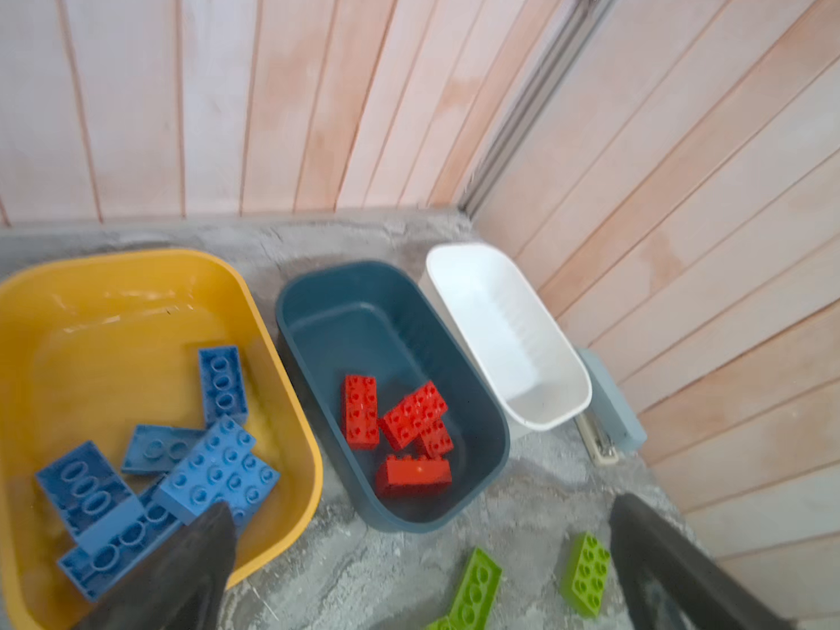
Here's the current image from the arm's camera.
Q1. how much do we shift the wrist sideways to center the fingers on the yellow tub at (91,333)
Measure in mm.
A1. left: 274 millimeters

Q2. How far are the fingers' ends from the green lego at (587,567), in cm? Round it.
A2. roughly 38 centimeters

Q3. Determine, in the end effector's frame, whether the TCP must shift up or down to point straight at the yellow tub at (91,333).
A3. down

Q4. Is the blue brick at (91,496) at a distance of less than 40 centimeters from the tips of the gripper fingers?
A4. yes

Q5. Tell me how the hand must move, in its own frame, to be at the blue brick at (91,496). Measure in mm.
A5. left: 203 millimeters, then down: 119 millimeters, then forward: 101 millimeters

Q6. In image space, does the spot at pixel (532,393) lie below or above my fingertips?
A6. above

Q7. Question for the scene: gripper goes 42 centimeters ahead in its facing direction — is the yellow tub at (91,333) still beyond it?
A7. no

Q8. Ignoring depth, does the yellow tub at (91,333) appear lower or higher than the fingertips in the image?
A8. higher

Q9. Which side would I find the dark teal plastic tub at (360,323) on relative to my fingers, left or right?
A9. left

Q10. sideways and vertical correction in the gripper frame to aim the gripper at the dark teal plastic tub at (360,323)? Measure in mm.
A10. left: 70 millimeters, then down: 138 millimeters

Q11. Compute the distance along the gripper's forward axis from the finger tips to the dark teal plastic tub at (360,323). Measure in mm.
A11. roughly 331 millimeters

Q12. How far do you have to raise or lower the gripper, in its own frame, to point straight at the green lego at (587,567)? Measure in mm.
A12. down: 303 millimeters

